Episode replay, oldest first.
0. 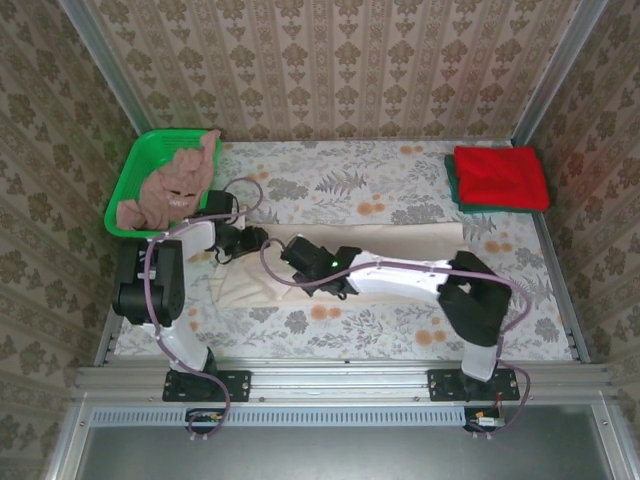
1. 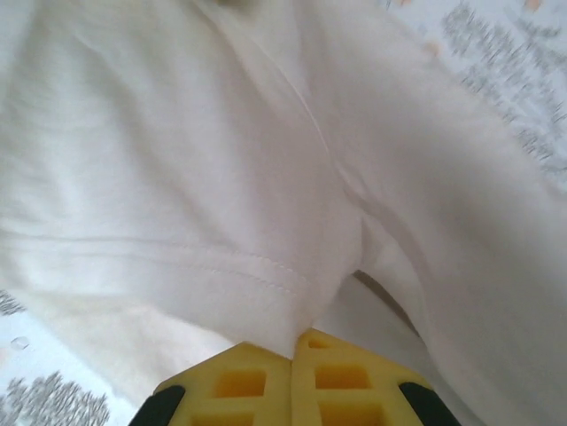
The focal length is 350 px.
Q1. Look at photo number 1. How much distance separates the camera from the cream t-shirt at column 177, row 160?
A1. 158 mm

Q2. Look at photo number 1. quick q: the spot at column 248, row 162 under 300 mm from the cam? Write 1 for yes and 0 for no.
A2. 1

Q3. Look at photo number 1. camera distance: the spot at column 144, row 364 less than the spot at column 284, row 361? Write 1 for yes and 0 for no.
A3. 0

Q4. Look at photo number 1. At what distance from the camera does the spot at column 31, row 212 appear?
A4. 156 mm

